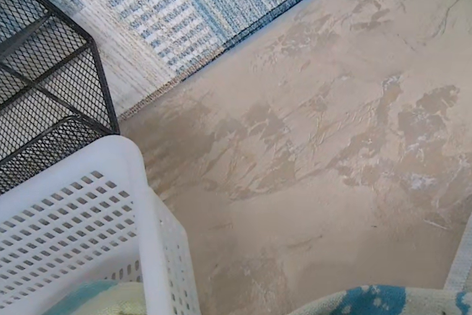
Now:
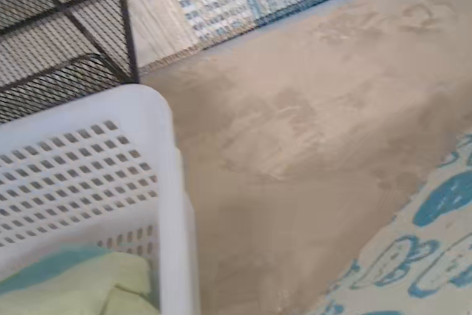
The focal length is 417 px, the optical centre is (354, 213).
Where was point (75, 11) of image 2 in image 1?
[62, 72]
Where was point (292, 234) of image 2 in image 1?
[273, 241]
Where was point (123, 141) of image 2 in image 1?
[111, 185]
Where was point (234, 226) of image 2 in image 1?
[223, 241]
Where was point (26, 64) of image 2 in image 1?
[29, 128]
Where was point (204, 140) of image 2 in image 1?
[190, 167]
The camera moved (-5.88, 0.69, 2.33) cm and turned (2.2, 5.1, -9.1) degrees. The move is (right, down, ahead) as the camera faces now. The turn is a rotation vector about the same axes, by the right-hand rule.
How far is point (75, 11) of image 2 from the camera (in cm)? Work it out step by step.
In image 1: (62, 72)
Lens distortion: small, but non-square pixels can throw off triangulation
Depth by eye ≈ 37.5 cm
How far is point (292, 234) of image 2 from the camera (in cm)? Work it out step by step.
In image 1: (273, 241)
Lens distortion: small
Corrected for the turn = (273, 241) rotated by (-2.2, -5.1, 9.1) degrees = (229, 241)
Disparity in x = 229 - 292 = -63 px
Pixels from centre = 229 - 354 = -125 px
Depth = (focal length × move right - pixels from centre × move ahead) / disparity = (417 × (-5.88) - (-125) × 2.33) / (-63) = (-2451.96 - (-291.25)) / (-63) = -2160.71 / (-63) = 34.3 cm
